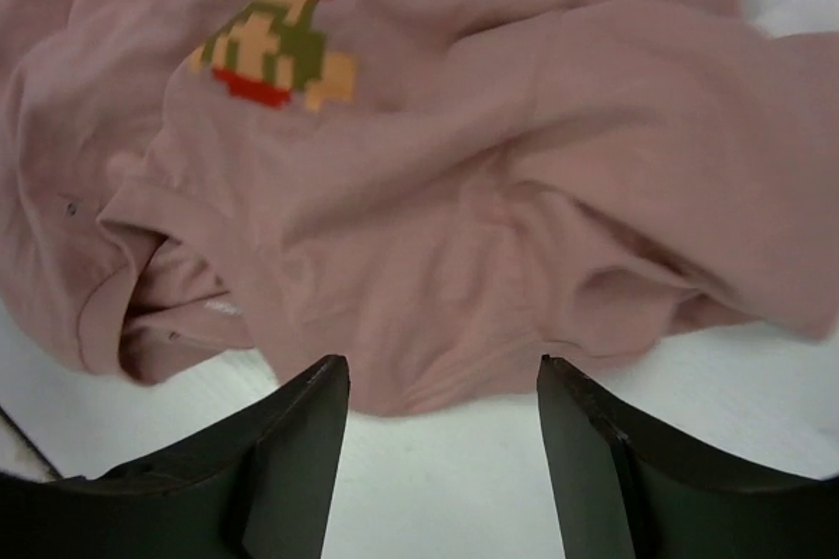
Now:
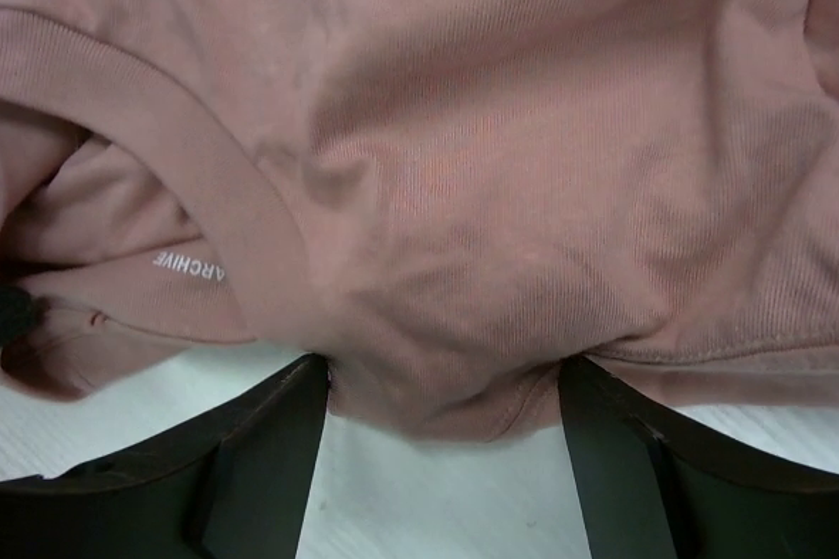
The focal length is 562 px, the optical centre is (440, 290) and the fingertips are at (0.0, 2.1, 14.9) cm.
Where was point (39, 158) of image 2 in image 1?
[146, 250]
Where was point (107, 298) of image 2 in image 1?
[178, 325]
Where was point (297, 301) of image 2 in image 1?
[282, 324]
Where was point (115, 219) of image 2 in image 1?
[183, 282]
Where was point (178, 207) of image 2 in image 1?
[216, 276]
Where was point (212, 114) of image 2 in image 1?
[235, 230]
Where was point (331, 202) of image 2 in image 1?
[294, 276]
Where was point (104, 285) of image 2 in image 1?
[177, 318]
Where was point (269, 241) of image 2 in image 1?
[268, 294]
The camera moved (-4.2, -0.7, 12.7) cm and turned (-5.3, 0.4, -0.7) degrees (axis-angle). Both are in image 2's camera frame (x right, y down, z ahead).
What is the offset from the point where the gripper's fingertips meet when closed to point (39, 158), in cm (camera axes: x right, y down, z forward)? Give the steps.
In image 1: (146, 250)
Lens distortion: small
With the camera's turn undone = (146, 250) rotated by (5.3, -0.4, 0.7) degrees = (138, 193)
Parallax in x = 138 - 39 = 99 px
Pixels from centre = 138 - 440 = -302 px
Depth = (focal length × move right - pixels from centre × move ahead) / parallax = (562 × (-4.2) - (-302) × 12.7) / 99 = (-2360.4 - (-3835.4)) / 99 = 1475 / 99 = 14.9 cm
Right of the camera ≈ -10.8 cm
Down from the camera ≈ -3.6 cm
Offset = (right, down, depth) - fingertips = (-10.8, -3.6, 14.9) - (0.0, 2.1, 14.9) = (-10.8, -5.7, 0.0) cm
Between the fingers? no
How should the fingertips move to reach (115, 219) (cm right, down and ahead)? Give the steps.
In image 1: (183, 282)
Lens distortion: small
With the camera's turn undone = (183, 282) rotated by (5.3, -0.4, 0.7) degrees = (177, 226)
Parallax in x = 177 - 115 = 62 px
Pixels from centre = 177 - 440 = -263 px
Depth = (focal length × move right - pixels from centre × move ahead) / parallax = (562 × (-4.2) - (-263) × 12.7) / 62 = (-2360.4 - (-3340.1)) / 62 = 979.7 / 62 = 15.8 cm
Right of the camera ≈ -9.3 cm
Down from the camera ≈ -2.0 cm
Offset = (right, down, depth) - fingertips = (-9.3, -2.0, 15.8) - (0.0, 2.1, 14.9) = (-9.3, -4.1, 0.9) cm
Between the fingers? no
